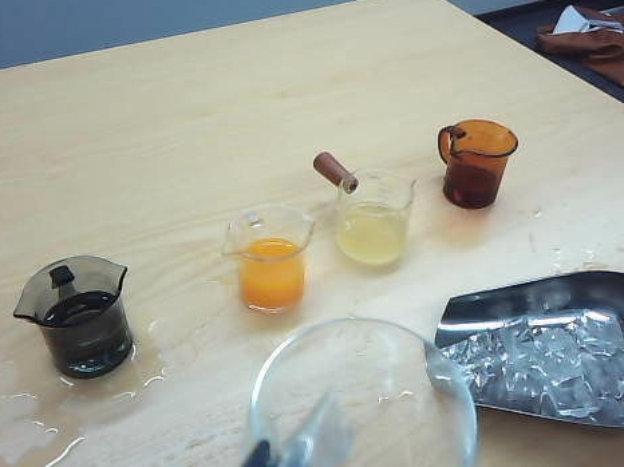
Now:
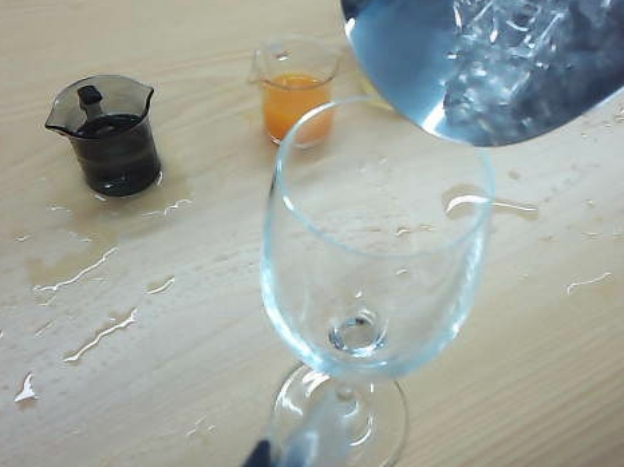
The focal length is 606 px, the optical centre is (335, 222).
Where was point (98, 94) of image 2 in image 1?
[70, 274]
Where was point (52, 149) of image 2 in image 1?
[21, 329]
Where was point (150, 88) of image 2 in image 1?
[124, 267]
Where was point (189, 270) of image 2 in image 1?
[161, 461]
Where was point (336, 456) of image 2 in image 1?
out of view
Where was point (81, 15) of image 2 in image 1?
[58, 185]
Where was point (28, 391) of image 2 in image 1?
out of view
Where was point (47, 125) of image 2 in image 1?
[15, 313]
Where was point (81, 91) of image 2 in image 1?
[53, 272]
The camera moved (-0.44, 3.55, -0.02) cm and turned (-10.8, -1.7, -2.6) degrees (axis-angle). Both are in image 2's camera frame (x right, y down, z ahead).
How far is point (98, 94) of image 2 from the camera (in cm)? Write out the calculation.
Match in image 1: (70, 274)
Lens distortion: small
With the camera's turn undone = (70, 274) rotated by (10.8, 1.7, 2.6) degrees = (91, 148)
Shift in y = 148 - 94 = 54 px
Pixels from centre = 148 - 222 = -74 px
Depth = (focal length × move down - pixels from centre × move ahead) / shift = (606 × 3.55 - (-74) × (-0.02)) / 54 = (2151.3 - 1.48) / 54 = 2149.82 / 54 = 39.8 cm
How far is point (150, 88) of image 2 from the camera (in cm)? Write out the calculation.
Match in image 1: (124, 267)
Lens distortion: small
With the camera's turn undone = (124, 267) rotated by (10.8, 1.7, 2.6) degrees = (144, 143)
Shift in y = 143 - 88 = 55 px
Pixels from centre = 143 - 222 = -79 px
Depth = (focal length × move down - pixels from centre × move ahead) / shift = (606 × 3.55 - (-79) × (-0.02)) / 55 = (2151.3 - 1.58) / 55 = 2149.72 / 55 = 39.1 cm
